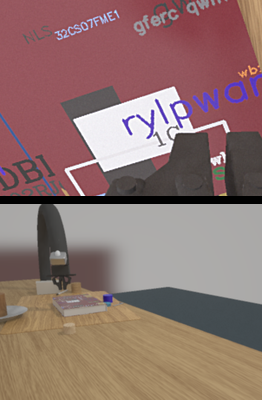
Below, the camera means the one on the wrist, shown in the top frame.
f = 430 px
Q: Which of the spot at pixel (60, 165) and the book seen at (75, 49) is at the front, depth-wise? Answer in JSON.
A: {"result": "book seen at (75, 49)"}
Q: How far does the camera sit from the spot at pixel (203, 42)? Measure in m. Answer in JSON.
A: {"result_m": 0.156}
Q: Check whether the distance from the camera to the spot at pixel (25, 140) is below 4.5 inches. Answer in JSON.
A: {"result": false}
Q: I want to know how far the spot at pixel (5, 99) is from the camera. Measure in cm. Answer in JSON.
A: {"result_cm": 17.8}
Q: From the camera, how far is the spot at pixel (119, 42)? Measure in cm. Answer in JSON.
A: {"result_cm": 16.0}
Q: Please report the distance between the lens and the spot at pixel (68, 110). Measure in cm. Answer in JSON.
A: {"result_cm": 17.8}
